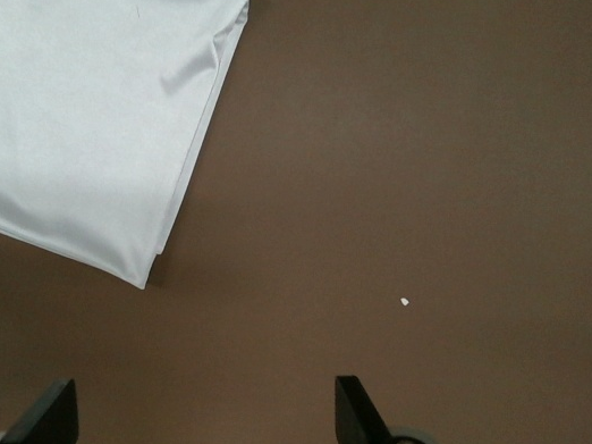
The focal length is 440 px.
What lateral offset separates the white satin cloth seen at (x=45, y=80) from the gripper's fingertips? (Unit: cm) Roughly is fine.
20 to the left
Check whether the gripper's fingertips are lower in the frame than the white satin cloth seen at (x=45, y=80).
yes
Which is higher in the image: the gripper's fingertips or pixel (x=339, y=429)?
the gripper's fingertips
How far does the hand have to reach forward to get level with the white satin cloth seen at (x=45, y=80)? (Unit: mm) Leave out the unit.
346
